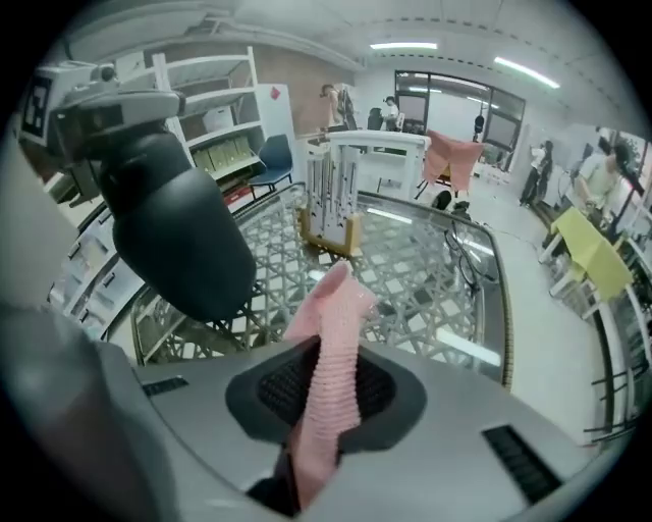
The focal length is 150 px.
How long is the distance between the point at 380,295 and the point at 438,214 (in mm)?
280

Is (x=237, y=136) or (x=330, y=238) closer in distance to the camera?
(x=330, y=238)

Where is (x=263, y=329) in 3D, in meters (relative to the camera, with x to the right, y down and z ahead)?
(-0.086, 0.089, 0.182)

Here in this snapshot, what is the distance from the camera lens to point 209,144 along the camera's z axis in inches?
47.73

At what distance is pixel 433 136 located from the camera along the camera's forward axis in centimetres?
110.5

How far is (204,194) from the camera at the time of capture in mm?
128

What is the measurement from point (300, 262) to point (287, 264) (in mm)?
22

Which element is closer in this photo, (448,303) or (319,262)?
(448,303)

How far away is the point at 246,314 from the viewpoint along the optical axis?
19.8 cm

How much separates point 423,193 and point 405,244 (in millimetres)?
2285

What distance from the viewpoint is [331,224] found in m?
0.245

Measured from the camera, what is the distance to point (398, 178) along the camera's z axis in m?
0.825

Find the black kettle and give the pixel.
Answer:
(183,240)

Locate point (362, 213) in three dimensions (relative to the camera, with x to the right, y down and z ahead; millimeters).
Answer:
(79, -116, 354)

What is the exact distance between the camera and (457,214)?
78.7 centimetres

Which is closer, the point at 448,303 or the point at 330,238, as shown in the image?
the point at 448,303

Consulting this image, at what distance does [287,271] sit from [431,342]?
231 millimetres

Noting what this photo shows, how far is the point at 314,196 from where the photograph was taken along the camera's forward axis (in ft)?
0.779
